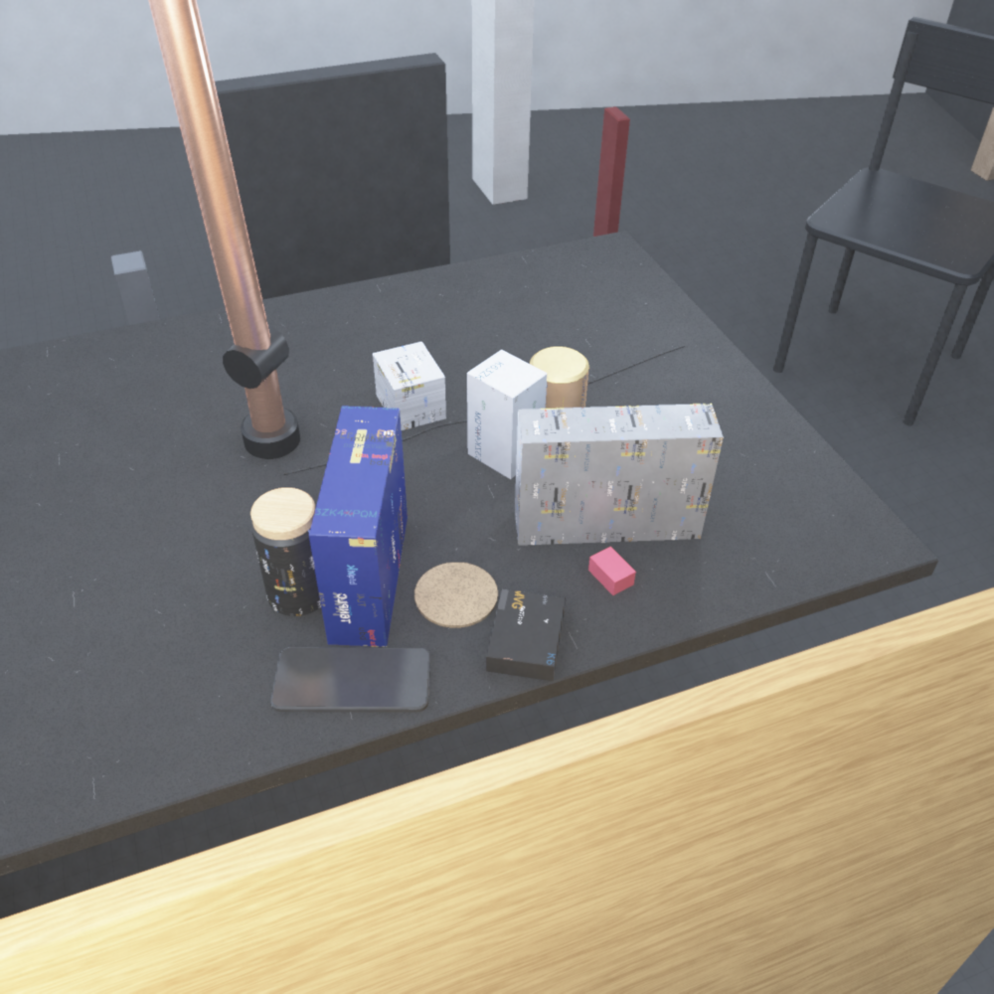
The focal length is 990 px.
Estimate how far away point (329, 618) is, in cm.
102.8
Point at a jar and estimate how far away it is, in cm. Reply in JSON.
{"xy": [286, 550], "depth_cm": 100.6}
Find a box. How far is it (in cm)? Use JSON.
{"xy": [411, 385], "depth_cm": 126.9}
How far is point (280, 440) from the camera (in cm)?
125.1
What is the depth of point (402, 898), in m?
0.582
